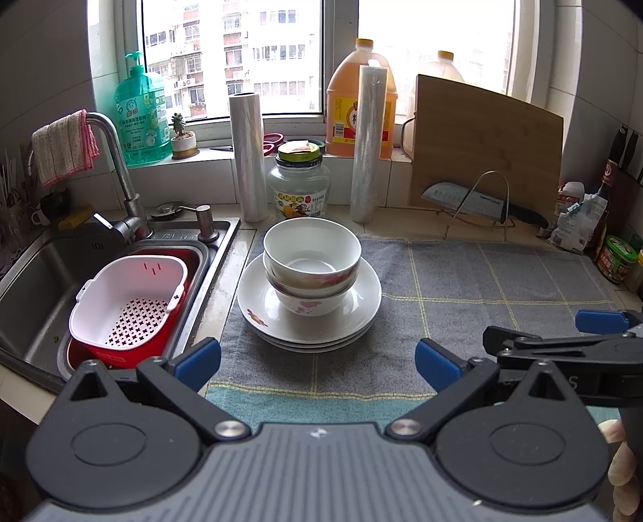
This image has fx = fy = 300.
- Determine whether the plain white bowl near <311, 252> is wider than 3 inches.
- Yes
- The plain white bowl near <311, 252> or the knife near <449, 194>, which one's closer?
- The plain white bowl
